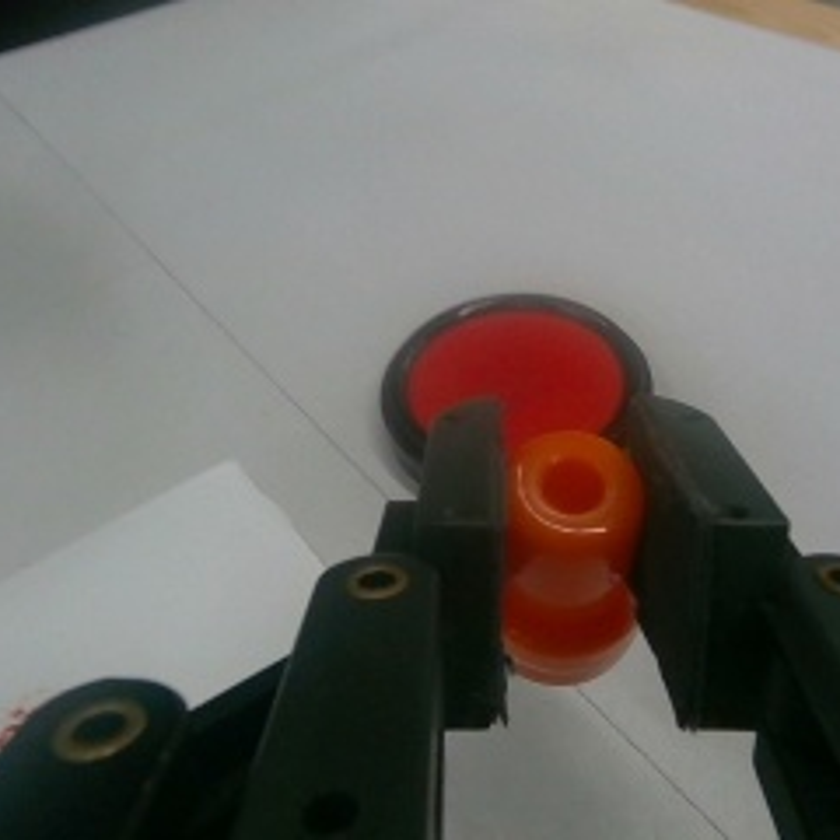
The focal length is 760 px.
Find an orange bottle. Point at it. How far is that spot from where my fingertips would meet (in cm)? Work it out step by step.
Where the fingertips would meet: pixel (558, 477), depth ≈ 11.2 cm
Orange bottle: pixel (575, 491), depth ≈ 9.7 cm
Ahead = object depth − fingertip depth = 9.7 − 11.2 = -1.5 cm
Right of the fingertips ≈ 0.1 cm
Down from the fingertips ≈ 0.1 cm
Distance = √(ahead² + right² + down²) = √((-1.5)² + 0.1² + 0.1²) = 1.5 cm
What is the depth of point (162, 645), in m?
0.16
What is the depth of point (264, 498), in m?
0.19
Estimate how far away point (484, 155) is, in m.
0.30
